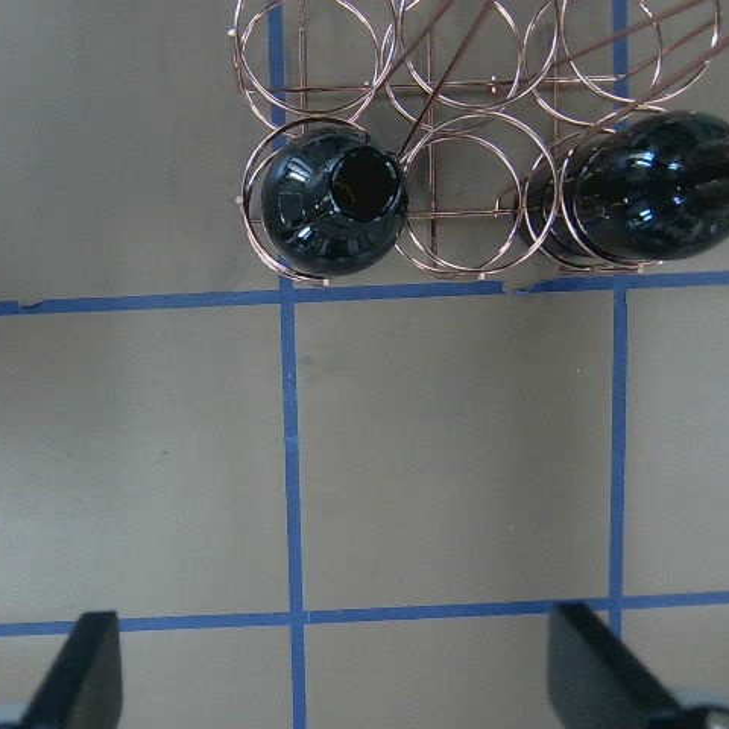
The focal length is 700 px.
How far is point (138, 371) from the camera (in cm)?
50.3
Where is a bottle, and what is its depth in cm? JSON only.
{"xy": [331, 198], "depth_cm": 24.1}
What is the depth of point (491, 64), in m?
0.481
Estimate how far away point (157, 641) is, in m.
0.525
